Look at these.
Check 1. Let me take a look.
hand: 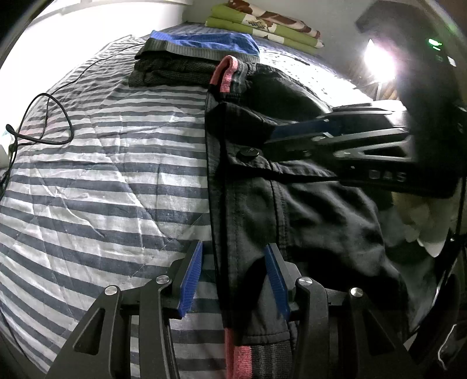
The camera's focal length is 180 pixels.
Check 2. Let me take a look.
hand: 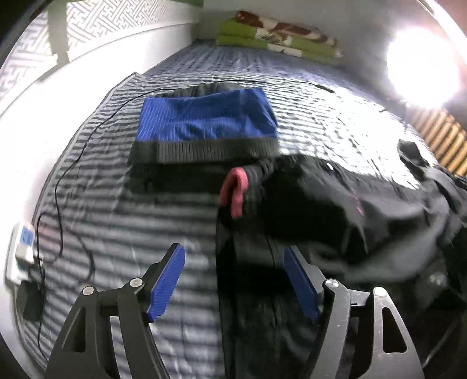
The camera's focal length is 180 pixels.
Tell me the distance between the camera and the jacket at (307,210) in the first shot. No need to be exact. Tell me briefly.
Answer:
Maybe 0.15 m.
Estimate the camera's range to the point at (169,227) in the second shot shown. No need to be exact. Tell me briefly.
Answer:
Estimated at 0.21 m.
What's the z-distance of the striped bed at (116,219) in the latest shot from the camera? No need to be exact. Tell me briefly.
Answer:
0.21 m from the camera.
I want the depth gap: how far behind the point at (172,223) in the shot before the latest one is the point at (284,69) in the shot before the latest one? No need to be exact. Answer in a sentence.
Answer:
The point at (284,69) in the shot before the latest one is 0.28 m farther back.
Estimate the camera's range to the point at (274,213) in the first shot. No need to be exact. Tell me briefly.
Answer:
Looks like 0.14 m.
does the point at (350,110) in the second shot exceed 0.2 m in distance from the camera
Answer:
yep
